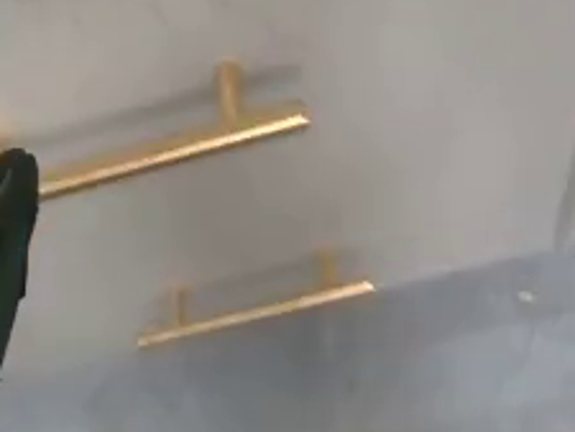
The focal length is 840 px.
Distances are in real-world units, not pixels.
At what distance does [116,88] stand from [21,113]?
39mm

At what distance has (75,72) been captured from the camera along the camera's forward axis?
1.016 ft

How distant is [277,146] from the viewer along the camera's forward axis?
39.1cm

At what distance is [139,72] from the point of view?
0.318 meters

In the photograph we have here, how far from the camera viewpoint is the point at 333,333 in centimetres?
76.5

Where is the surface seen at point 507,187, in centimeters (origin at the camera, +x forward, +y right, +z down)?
(49.5, 13.0, -1.7)

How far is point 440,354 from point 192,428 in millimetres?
234

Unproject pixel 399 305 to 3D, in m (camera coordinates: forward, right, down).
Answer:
(0.762, 0.102, 0.081)

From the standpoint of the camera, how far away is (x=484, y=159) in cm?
45.3

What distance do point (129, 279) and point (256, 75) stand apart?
21.7cm

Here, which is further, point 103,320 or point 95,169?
point 103,320

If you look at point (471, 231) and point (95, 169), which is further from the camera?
point (471, 231)

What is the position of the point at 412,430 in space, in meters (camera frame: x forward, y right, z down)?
(0.717, 0.107, 0.183)

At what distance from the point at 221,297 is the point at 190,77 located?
26.6cm

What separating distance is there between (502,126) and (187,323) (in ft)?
0.910

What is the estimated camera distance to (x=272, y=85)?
0.346 metres

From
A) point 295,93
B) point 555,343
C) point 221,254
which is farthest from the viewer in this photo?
point 555,343

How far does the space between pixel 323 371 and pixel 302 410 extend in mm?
38

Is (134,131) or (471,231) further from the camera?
(471,231)

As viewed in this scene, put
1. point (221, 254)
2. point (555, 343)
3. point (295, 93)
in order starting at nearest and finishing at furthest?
point (295, 93) → point (221, 254) → point (555, 343)

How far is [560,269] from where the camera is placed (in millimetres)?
740

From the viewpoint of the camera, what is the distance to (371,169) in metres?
0.435

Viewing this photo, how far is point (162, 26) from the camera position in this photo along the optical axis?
0.975 ft
